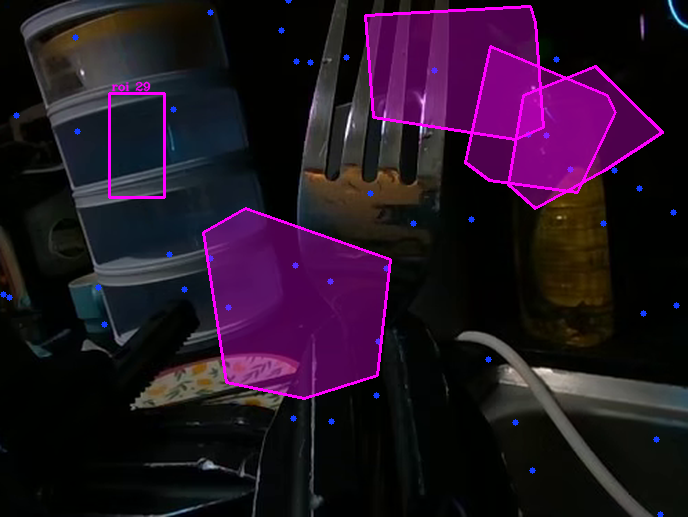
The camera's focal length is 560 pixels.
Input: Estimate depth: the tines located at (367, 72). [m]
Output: Around 0.108 m
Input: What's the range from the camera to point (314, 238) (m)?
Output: Around 0.104 m
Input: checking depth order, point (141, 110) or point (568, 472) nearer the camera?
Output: Point (568, 472)
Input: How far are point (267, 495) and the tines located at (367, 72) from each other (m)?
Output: Around 0.078 m
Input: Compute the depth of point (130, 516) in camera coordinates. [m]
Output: Around 0.119 m
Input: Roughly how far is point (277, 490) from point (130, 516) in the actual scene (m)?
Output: Around 0.069 m
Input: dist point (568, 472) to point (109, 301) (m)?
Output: Around 0.513 m
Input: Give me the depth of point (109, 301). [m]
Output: Around 0.656 m
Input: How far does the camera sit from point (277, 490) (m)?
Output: Around 0.068 m
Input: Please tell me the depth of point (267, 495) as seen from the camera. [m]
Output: Around 0.068 m
